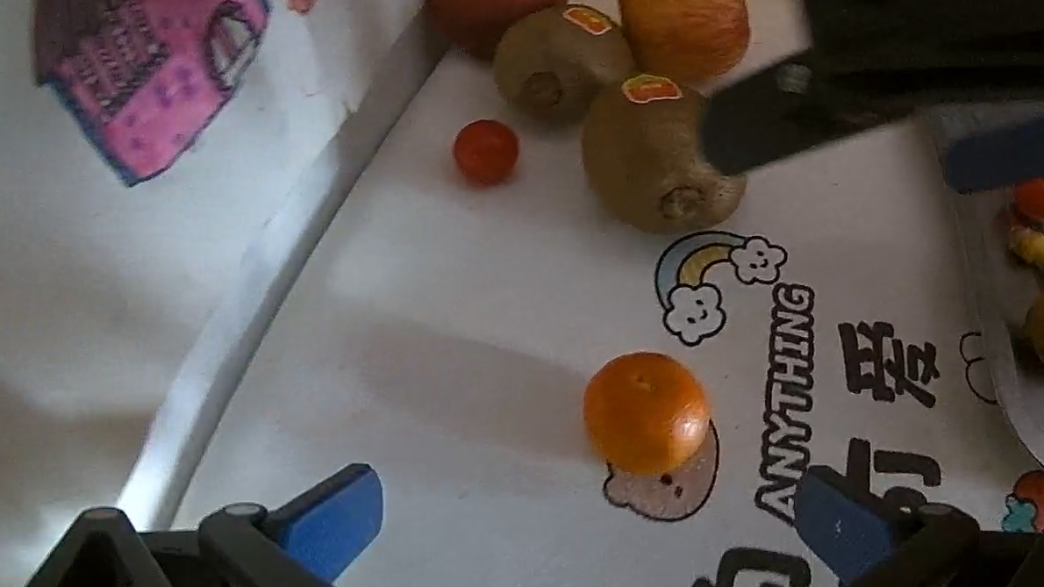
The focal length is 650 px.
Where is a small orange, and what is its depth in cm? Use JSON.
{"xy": [647, 411], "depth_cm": 16.5}
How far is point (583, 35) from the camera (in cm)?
24.5
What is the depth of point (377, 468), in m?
0.178
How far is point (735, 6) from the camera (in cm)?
25.4
